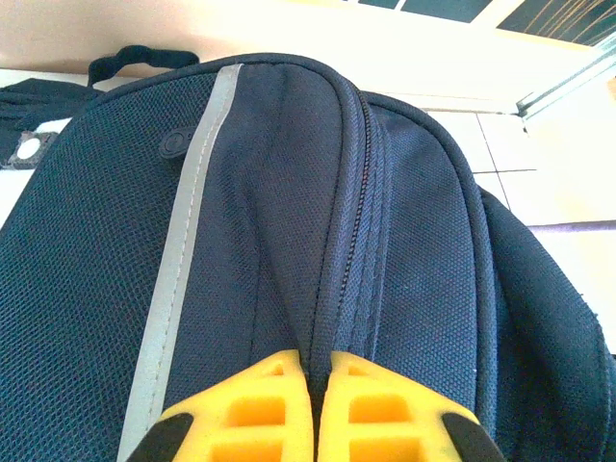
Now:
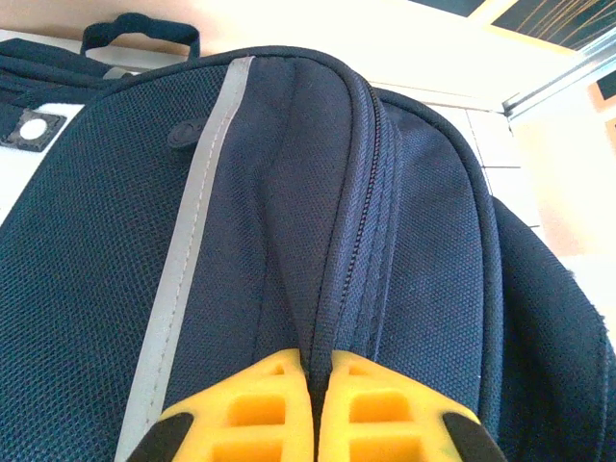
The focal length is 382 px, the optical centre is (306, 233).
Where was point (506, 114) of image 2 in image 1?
[521, 114]
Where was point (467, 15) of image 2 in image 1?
[469, 21]
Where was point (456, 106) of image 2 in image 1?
[467, 110]
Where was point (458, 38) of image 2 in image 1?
[463, 44]
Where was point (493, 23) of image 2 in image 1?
[498, 26]
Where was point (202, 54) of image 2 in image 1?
hidden
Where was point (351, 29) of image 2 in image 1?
[351, 43]
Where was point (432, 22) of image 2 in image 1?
[434, 30]
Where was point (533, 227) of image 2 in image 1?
[552, 231]
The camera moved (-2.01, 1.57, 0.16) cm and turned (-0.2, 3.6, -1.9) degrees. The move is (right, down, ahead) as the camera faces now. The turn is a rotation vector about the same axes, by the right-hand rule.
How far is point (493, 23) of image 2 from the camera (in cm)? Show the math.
Match in image 1: (498, 26)
Lens distortion: small
With the camera's turn undone = (498, 26) rotated by (0.2, -3.6, 1.9) degrees = (476, 36)
Disparity in x = 476 - 493 = -17 px
Pixels from centre = 476 - 306 = 170 px
Depth = (focal length * move right - pixels from centre * move ahead) / disparity = (382 * (-2.01) - 170 * 0.16) / (-17) = (-767.82 - 27.2) / (-17) = -795.02 / (-17) = 46.8 cm
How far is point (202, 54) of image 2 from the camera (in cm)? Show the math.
Match in image 1: hidden, so can't triangulate
Depth by eye ≈ 40.2 cm
